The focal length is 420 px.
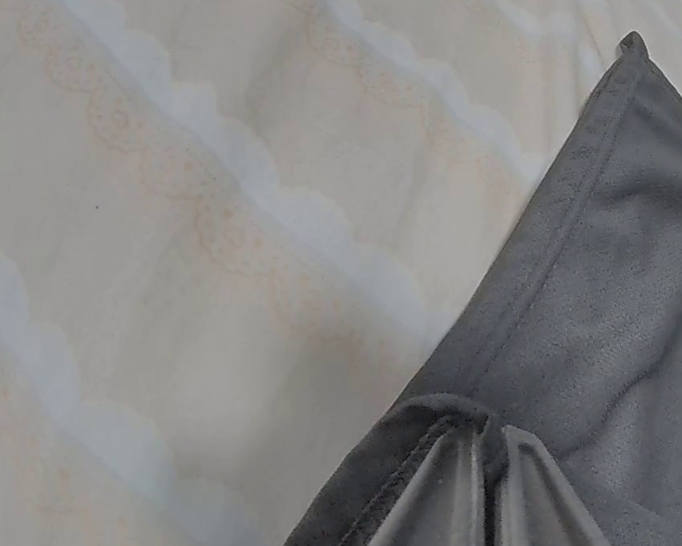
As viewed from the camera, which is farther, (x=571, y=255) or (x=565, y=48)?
(x=565, y=48)

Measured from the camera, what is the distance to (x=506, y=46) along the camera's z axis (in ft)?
0.53

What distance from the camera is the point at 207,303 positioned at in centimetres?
11.4

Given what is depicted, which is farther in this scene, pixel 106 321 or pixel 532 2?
pixel 532 2

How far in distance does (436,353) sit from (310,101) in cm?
9.1

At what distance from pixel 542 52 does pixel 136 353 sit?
0.647ft

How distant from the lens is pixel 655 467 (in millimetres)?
108

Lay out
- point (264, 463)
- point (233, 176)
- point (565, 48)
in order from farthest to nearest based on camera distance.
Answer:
point (565, 48) → point (233, 176) → point (264, 463)

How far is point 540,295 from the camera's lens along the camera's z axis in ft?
0.40

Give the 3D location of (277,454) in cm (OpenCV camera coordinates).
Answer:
(-1.8, 4.5, 10.6)

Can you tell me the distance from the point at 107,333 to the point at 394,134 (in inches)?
4.14

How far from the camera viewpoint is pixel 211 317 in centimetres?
11.3

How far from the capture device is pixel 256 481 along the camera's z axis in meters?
0.10

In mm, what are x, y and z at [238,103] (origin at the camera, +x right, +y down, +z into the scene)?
(-35, -53, 132)

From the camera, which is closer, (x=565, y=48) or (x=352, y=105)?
(x=352, y=105)

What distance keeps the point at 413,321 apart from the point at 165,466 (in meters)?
0.08

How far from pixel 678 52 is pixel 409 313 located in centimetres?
27.1

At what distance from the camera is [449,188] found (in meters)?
0.14

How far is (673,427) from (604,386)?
41mm

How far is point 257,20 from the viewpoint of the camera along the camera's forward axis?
0.14 m

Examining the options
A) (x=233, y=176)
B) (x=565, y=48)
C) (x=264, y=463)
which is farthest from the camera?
(x=565, y=48)

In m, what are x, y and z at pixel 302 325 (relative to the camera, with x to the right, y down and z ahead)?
(-0.011, 0.014, 0.117)

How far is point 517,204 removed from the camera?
13.9cm
